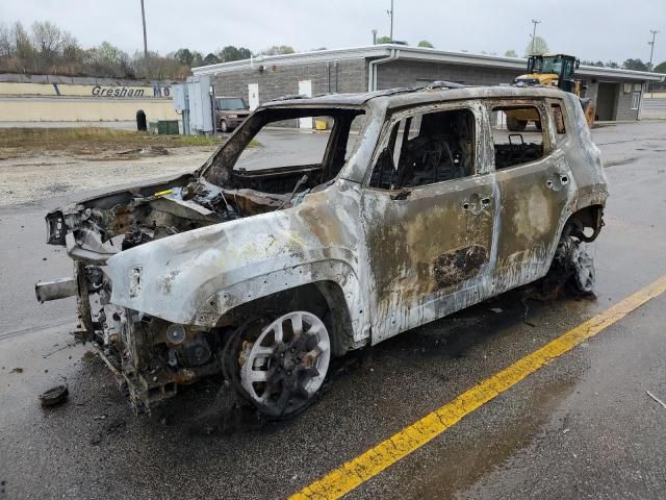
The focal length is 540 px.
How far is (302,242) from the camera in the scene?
2.79 metres

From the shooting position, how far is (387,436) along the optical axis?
2898mm

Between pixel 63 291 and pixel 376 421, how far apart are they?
202 centimetres

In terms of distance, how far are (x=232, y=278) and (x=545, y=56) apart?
89.8ft

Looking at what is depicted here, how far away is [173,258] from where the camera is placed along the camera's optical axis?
2523mm

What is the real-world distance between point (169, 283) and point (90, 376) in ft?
4.95

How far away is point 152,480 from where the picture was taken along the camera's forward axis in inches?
102

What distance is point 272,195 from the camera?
3635mm

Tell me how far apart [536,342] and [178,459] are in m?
2.64

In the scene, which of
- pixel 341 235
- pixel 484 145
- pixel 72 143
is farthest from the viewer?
pixel 72 143

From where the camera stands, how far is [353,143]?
11.1 ft

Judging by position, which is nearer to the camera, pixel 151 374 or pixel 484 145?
pixel 151 374

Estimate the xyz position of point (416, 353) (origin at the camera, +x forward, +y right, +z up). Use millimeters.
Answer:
(3818, 590, -729)

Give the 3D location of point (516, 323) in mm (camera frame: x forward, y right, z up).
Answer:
(4316, 1463, -584)

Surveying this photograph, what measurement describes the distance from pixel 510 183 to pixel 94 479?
10.1 feet

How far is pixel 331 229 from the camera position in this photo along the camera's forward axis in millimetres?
2906

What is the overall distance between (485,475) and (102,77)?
43.7 m

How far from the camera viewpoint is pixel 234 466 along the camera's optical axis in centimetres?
268

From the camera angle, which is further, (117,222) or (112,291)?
(117,222)

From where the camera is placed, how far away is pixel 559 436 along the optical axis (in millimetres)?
2896

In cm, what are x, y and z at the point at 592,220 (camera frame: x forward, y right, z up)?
(468, 224, 26)

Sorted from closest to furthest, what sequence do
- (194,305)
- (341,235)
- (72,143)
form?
(194,305), (341,235), (72,143)

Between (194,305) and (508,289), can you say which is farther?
(508,289)
